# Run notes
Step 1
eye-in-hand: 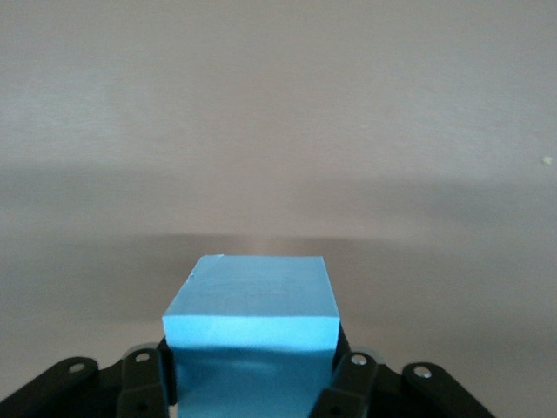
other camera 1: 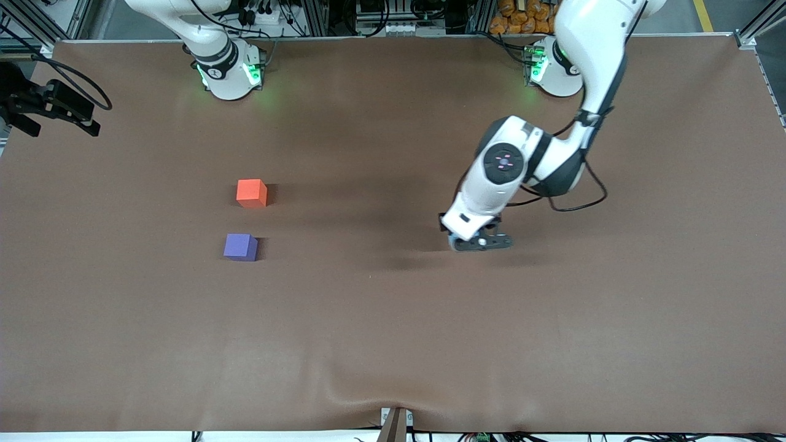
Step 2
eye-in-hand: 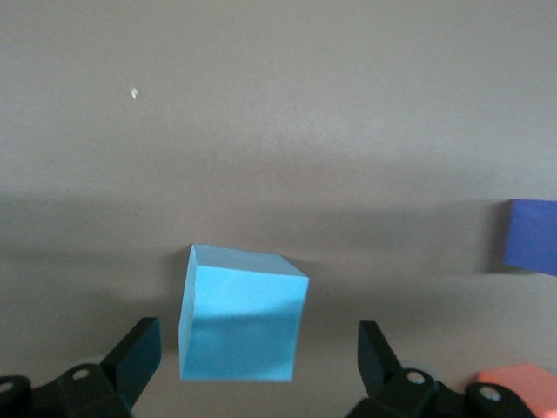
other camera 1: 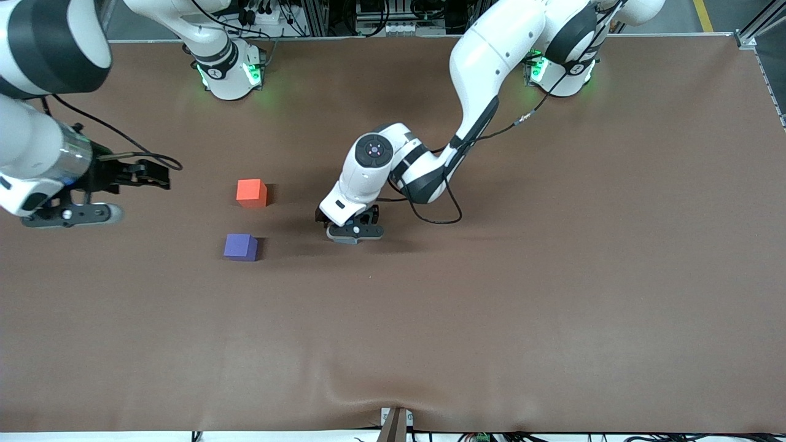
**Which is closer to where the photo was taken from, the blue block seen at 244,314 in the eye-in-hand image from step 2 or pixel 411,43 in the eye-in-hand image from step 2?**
The blue block seen at 244,314 in the eye-in-hand image from step 2

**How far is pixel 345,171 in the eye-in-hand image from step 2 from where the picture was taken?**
Around 24.2cm

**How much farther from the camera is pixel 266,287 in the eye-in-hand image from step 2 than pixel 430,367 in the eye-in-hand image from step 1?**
5.3cm

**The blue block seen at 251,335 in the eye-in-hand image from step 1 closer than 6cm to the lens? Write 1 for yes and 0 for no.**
0

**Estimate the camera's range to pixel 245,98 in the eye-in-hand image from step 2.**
Around 21.8cm

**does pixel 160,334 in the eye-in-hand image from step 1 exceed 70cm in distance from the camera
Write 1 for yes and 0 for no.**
0

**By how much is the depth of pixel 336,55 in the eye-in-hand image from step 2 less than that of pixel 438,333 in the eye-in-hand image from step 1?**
4.5cm

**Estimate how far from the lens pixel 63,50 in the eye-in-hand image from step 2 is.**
Around 18.7cm

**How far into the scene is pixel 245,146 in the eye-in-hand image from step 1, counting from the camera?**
Around 24.9cm

